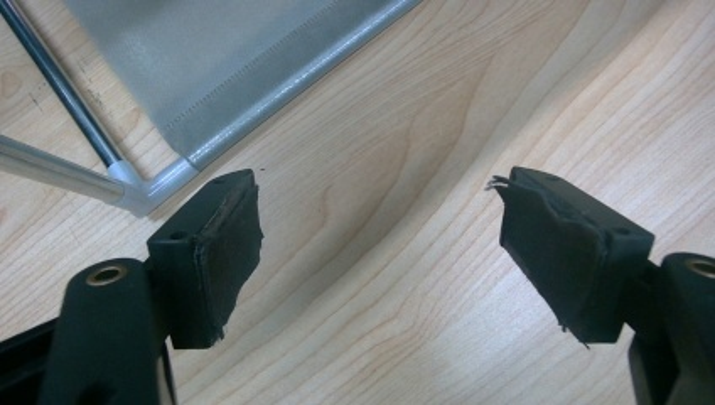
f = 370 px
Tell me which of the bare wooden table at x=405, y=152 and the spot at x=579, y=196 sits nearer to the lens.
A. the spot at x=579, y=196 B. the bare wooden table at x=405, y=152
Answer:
A. the spot at x=579, y=196
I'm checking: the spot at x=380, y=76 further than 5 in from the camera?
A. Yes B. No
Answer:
A. Yes
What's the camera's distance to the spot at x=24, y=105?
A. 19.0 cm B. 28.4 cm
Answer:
A. 19.0 cm
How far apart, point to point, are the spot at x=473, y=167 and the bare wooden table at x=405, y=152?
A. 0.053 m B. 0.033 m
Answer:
B. 0.033 m
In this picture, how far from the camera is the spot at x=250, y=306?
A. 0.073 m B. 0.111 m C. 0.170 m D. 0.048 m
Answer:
C. 0.170 m
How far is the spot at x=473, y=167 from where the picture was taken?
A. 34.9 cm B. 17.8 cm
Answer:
B. 17.8 cm
